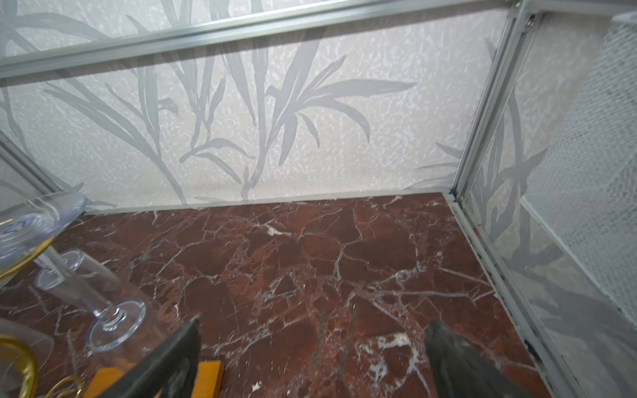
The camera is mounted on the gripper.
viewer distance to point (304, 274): 46.7 cm
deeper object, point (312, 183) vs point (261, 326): Point (312, 183)
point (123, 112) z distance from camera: 54.6 cm
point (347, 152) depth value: 58.0 cm
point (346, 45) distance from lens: 43.4 cm
